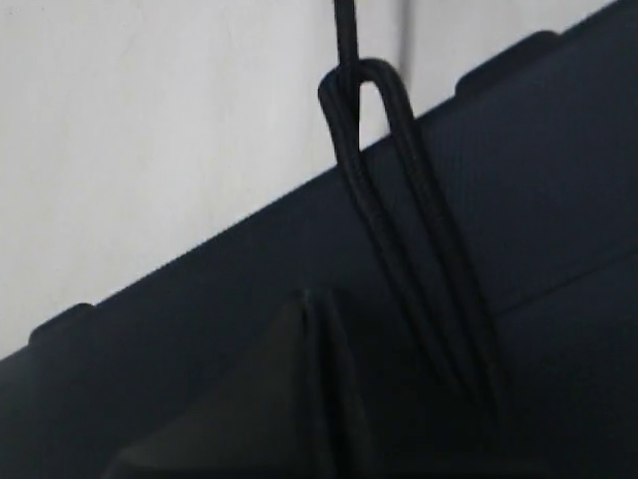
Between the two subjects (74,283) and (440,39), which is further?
(74,283)

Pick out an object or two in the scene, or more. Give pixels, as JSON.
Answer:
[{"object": "case", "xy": [567, 145]}]

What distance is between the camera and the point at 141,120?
0.870ft

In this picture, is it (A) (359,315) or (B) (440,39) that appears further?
(B) (440,39)

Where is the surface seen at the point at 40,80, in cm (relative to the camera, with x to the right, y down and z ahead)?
(-16.9, -9.7, 30.7)

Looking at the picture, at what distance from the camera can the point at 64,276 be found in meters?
0.256

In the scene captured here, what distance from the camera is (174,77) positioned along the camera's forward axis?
26.4 cm

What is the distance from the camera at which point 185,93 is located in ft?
0.849

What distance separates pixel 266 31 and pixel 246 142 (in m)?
0.061

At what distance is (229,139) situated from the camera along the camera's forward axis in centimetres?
23.9

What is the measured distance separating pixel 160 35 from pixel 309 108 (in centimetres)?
11.1

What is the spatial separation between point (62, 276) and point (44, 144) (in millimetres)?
84

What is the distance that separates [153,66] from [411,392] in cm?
25.3

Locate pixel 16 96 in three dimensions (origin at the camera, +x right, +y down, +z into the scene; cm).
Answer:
(-18.7, -8.8, 31.2)

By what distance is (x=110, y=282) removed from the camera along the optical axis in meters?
0.244

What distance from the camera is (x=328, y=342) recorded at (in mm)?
98

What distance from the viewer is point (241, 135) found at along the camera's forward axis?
9.34 inches

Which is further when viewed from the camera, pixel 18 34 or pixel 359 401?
pixel 18 34
